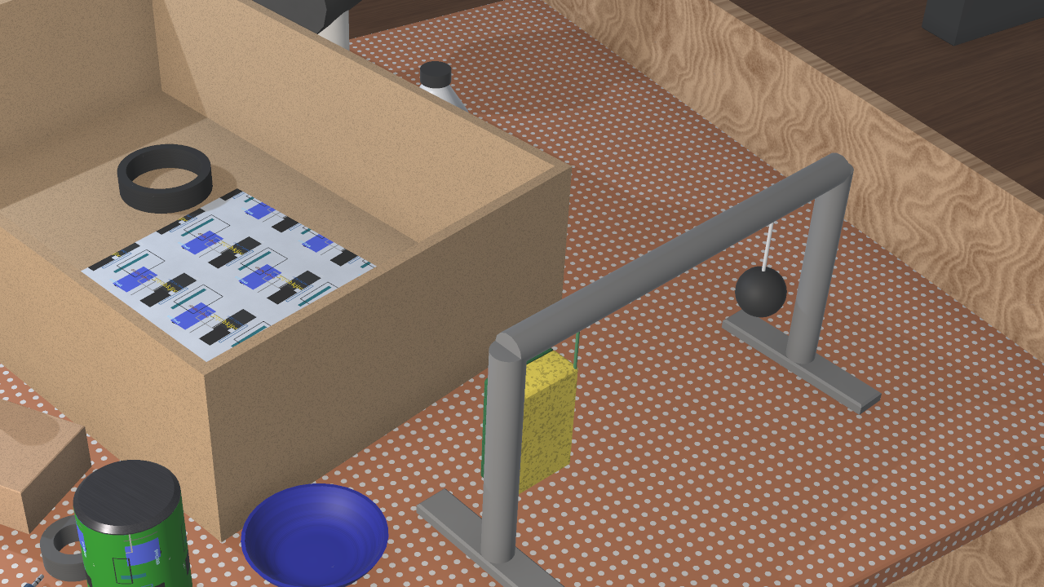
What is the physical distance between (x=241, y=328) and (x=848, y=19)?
2.212 m

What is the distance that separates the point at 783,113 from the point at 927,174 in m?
0.205

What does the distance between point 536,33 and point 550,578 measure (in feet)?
2.964

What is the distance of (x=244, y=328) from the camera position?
4.612 feet

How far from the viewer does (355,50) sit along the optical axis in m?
1.840

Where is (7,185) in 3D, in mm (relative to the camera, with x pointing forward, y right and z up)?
(1573, -525, 110)

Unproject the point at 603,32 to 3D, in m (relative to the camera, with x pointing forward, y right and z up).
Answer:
(1.871, 0.098, 0.317)

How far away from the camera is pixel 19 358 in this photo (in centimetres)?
132.2

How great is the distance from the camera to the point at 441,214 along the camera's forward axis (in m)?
1.479

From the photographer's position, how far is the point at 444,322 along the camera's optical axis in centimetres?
129.6

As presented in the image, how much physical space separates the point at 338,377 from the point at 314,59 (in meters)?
0.421

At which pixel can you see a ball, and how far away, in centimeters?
(760, 292), 126.3 centimeters

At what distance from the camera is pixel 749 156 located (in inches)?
66.42

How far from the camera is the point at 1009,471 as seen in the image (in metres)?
1.303

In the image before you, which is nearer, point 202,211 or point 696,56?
point 202,211

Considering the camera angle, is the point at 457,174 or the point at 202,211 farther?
the point at 202,211

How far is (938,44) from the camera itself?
10.587 ft
